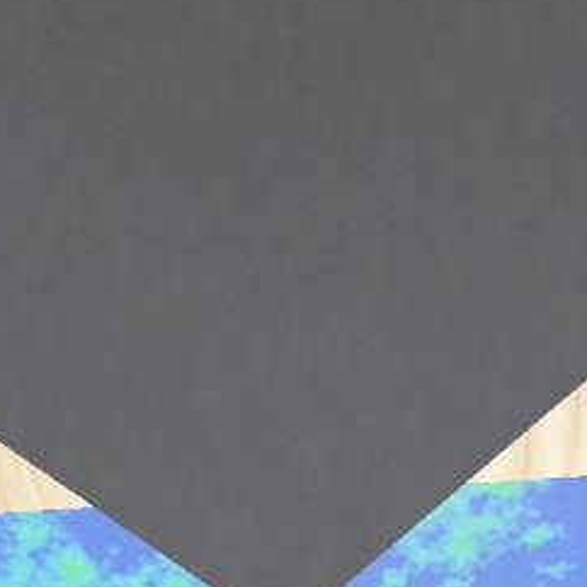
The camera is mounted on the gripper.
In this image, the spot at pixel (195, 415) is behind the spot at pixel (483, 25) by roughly 1.3 inches.
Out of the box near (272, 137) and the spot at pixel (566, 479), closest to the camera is the box near (272, 137).
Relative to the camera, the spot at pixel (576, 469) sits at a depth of 10.8 inches.
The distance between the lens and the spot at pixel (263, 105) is 7.2 inches.
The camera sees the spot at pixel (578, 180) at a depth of 7.2 inches.
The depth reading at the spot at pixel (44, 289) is 7.9 inches.
